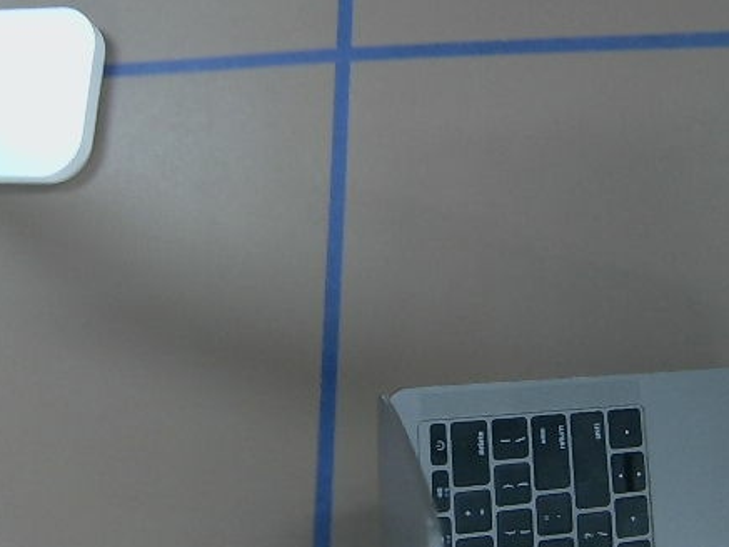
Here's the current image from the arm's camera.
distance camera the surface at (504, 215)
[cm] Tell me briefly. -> Measured from the camera, the surface at (504, 215) is 46.3 centimetres away.
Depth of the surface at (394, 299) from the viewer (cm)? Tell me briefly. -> The camera is separated from the surface at (394, 299) by 46.7 centimetres.
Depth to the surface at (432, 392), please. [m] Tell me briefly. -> From the lens, the surface at (432, 392) is about 0.331 metres away.
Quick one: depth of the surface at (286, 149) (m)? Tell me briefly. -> The z-distance from the camera to the surface at (286, 149) is 0.503 metres.
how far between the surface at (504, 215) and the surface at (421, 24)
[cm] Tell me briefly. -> The real-world distance between the surface at (504, 215) and the surface at (421, 24) is approximately 14.2 centimetres.
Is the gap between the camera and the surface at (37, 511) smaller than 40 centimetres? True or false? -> False
